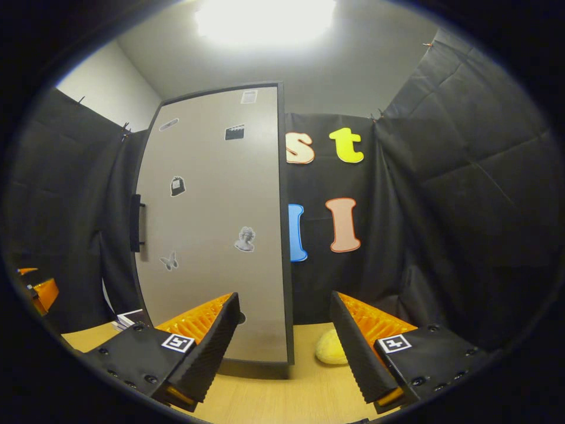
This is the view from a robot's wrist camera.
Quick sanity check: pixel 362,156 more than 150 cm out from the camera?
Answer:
no
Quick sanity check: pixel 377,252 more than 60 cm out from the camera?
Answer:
yes
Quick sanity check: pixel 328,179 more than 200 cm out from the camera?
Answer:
no
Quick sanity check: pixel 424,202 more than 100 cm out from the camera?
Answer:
no
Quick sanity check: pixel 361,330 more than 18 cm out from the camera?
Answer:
no
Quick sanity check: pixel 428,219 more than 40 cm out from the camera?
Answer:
yes
